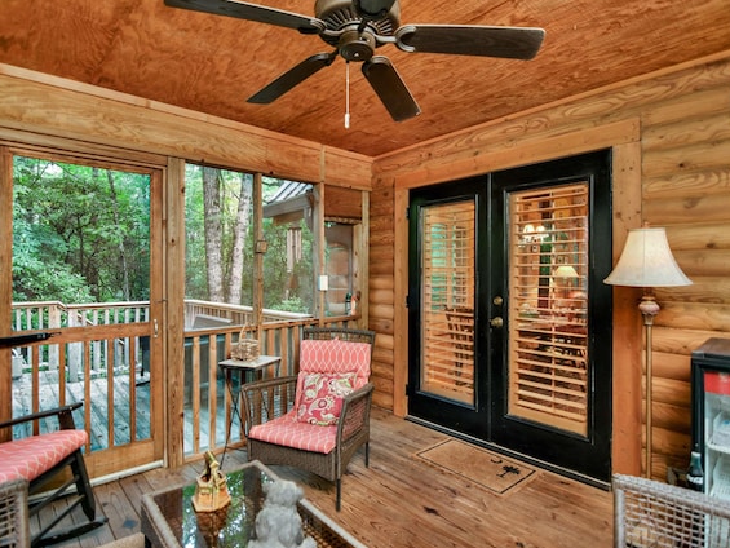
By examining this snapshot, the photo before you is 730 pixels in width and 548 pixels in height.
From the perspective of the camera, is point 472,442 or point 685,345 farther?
point 472,442

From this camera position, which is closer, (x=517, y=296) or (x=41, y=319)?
(x=41, y=319)

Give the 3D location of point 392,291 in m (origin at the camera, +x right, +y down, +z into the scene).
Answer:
(0.27, 0.18, 4.22)

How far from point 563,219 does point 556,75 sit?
0.94m

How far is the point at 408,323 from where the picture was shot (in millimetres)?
4043

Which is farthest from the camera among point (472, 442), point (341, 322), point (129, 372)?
point (341, 322)

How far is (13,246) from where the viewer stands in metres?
2.46

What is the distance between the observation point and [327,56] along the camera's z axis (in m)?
1.54

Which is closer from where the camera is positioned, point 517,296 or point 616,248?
point 616,248

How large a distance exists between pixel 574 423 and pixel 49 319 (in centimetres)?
358

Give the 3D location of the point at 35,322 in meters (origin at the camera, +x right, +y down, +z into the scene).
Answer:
(-2.06, 0.30, 2.53)

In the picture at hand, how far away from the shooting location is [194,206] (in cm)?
317

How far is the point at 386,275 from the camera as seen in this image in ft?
14.0

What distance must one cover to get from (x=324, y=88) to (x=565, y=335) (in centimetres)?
237

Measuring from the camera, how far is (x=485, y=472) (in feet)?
9.71

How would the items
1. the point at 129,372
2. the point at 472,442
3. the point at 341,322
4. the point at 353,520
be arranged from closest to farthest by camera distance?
the point at 353,520, the point at 129,372, the point at 472,442, the point at 341,322

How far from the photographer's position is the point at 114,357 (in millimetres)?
2861

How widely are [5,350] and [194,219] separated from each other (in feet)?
4.67

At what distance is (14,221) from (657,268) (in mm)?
3724

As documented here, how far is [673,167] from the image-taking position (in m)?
2.53

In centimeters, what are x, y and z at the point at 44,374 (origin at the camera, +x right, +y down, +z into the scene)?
(-203, 64, 257)

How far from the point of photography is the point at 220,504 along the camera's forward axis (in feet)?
5.69

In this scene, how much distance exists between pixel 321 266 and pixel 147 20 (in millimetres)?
2422
